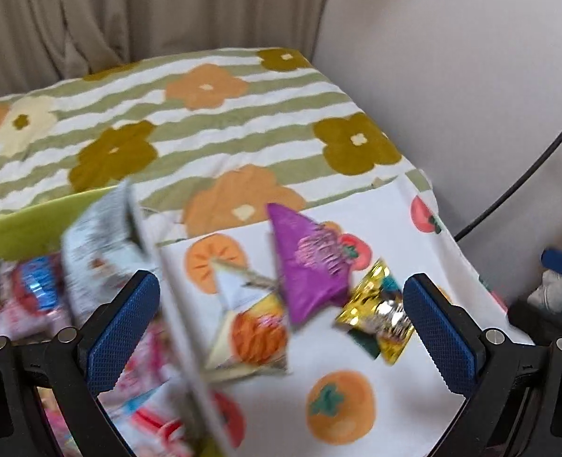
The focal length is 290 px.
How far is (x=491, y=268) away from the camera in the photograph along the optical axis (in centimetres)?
79.9

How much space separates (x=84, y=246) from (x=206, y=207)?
44.4 centimetres

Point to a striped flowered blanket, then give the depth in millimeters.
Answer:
[189, 125], 782 millimeters

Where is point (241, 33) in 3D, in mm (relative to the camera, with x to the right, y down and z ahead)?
(-197, -926, 1153)

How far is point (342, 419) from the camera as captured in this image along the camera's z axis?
286mm

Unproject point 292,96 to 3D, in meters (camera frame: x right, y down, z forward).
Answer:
(0.041, -0.459, 0.938)

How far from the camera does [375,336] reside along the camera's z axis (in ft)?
1.151

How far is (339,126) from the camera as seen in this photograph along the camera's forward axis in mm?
868

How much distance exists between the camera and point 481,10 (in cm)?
50.4

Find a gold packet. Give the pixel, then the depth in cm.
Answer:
(382, 314), 31.0 cm

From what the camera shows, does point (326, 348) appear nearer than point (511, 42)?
Yes

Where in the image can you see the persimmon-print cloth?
(377, 445)

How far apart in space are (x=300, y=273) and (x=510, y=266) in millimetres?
843

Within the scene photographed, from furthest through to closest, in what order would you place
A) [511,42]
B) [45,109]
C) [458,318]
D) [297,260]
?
[45,109]
[511,42]
[297,260]
[458,318]

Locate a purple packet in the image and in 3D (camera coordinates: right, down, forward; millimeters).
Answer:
(311, 267), at (33, 42, 309)

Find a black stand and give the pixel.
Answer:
[547,156]

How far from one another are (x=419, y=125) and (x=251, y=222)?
0.714 m

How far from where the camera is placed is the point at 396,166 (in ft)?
2.600

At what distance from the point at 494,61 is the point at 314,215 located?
71.9 cm

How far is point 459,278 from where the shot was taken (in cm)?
39.0

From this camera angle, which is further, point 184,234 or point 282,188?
point 282,188

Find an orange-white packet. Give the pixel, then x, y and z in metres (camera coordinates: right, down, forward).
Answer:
(250,328), at (-0.029, 0.096, 0.266)

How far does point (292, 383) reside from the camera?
30.6 centimetres
